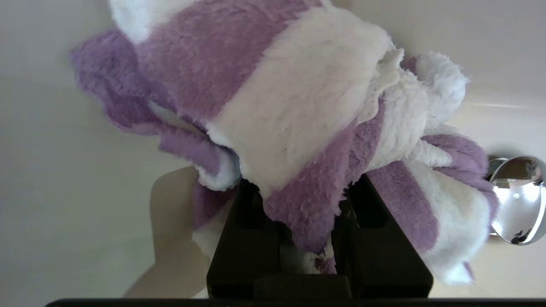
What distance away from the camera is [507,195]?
0.196 metres

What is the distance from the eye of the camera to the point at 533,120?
0.214 m

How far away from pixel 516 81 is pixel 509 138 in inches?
1.68

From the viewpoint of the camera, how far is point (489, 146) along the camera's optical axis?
20.0 centimetres

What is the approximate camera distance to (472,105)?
0.662 ft

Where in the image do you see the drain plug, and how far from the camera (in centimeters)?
[518,200], 19.4 centimeters

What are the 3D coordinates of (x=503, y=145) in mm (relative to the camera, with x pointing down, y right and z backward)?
(-9, 170, -203)

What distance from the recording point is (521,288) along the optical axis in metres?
0.221

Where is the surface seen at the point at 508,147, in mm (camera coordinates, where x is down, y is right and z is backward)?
(-7, 174, -204)

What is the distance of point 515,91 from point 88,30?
27.5cm

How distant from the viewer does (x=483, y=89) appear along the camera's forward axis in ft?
0.663

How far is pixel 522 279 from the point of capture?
0.221 m

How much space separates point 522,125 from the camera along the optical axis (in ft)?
0.692

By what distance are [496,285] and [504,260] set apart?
2.1 cm

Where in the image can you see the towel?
(298, 111)
